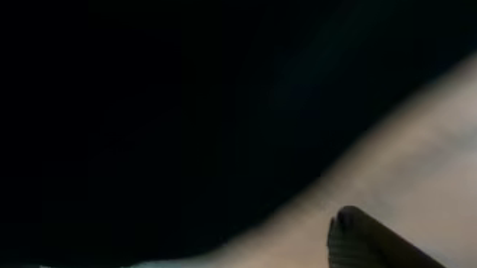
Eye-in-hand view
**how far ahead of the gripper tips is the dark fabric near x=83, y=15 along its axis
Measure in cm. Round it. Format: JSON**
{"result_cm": 2}

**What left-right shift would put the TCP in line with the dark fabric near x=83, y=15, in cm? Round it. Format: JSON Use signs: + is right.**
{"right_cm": -2}

